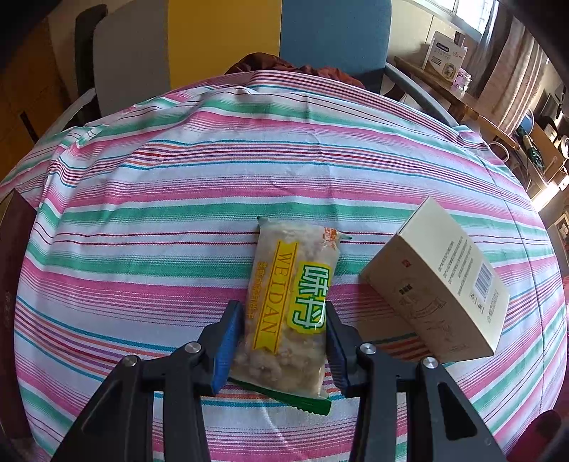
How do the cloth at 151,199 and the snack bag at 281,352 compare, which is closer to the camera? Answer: snack bag
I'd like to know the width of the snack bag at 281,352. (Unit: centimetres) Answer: 3.9
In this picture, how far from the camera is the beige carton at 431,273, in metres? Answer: 0.088
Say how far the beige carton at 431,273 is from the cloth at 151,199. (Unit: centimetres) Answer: 19.8
